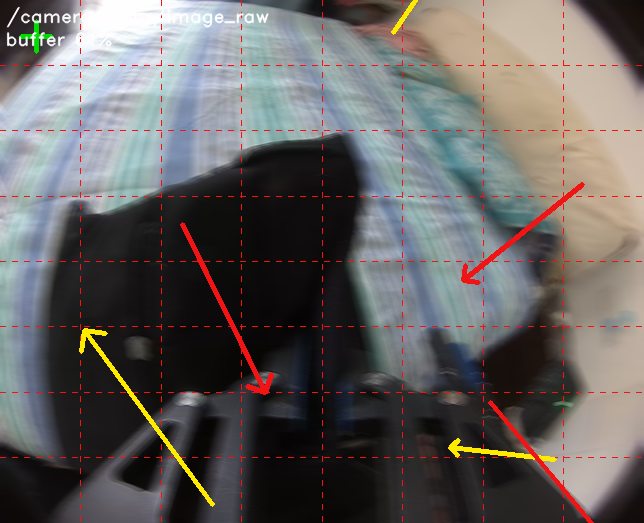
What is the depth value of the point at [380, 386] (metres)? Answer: About 0.073 metres from the camera.
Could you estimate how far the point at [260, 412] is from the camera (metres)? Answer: 0.063 metres, roughly.
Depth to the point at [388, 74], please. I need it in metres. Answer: That's 0.739 metres.
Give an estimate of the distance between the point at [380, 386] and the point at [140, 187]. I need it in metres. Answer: Roughly 0.326 metres in a straight line.
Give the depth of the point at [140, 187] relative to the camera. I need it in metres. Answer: Depth: 0.241 metres.
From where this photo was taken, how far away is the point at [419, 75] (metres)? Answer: Close to 0.760 metres.
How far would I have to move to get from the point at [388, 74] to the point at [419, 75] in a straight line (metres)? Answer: Estimated: 0.164 metres.
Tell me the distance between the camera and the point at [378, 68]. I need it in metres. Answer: Estimated at 0.746 metres.
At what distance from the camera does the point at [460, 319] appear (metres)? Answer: About 0.375 metres from the camera.
